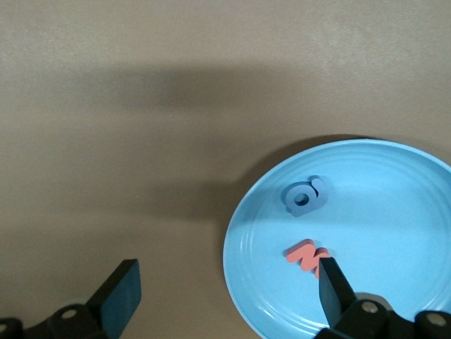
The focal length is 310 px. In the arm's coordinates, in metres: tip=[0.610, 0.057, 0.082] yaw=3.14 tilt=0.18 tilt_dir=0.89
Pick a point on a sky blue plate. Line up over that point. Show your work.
Sky blue plate: at (404, 225)
Going straight down, the gripper lands at: (243, 212)
Gap right in the image ≈ 0.121 m
Gap up in the image ≈ -0.017 m
Image right, in the arm's axes = (cos(yaw), sin(yaw)) = (cos(3.14), sin(3.14)) = (-1.000, 0.002)
Image up, in the arm's axes = (-sin(yaw), cos(yaw)) = (-0.002, -1.000)
Move = gap right × image right + gap up × image up = 0.121 × (-1.000, 0.002) + (-0.017) × (-0.002, -1.000) = (-0.121, 0.017) m
New position = tip + move = (0.610, 0.057) + (-0.121, 0.017) = (0.489, 0.074) m
Length of the move = √((-0.121)² + 0.017²) = 0.122 m
Lined up before moving (within 0.02 m)? 0.122 ≥ 0.02, so no
